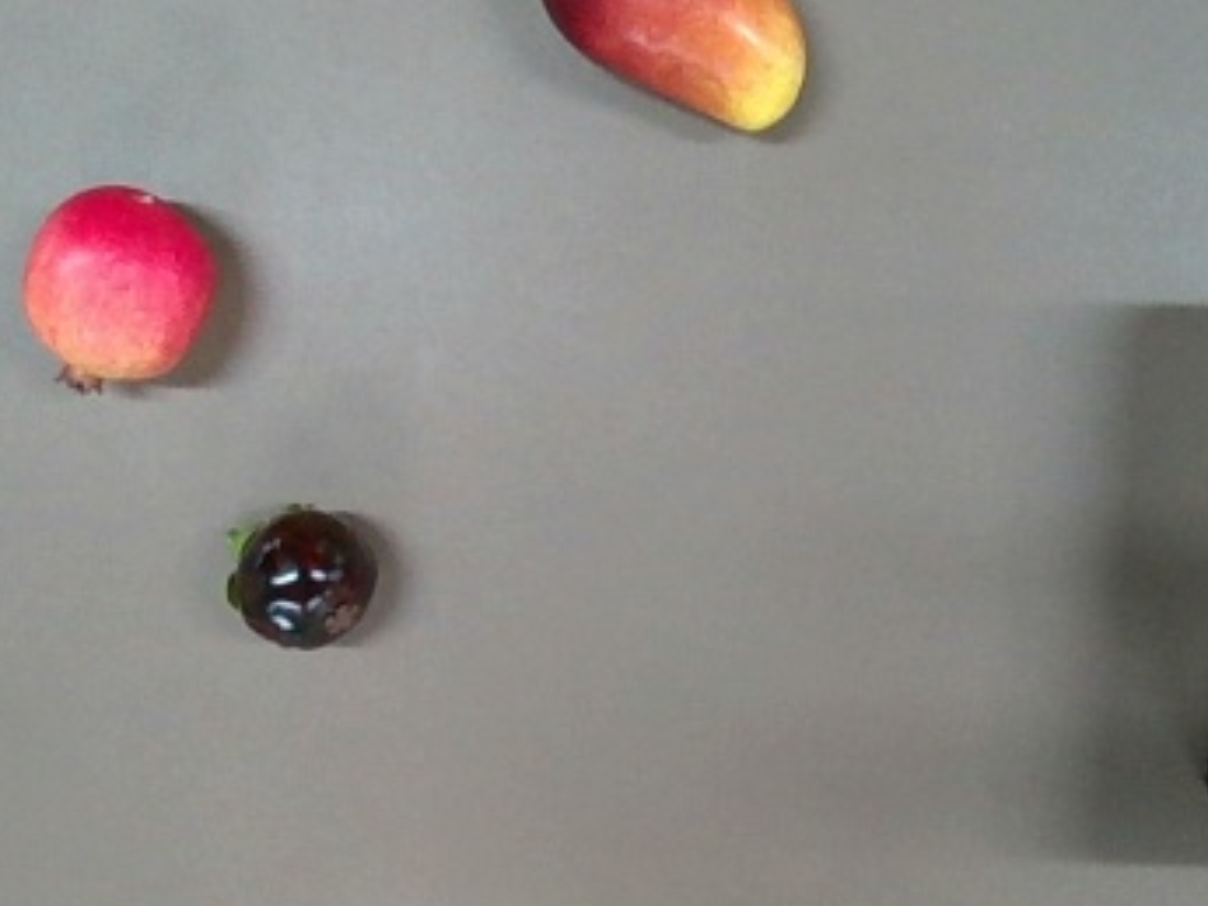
Query: The pinkish-red round fruit at pixel [120, 274]: how wide in cm?
Result: 7.8 cm.
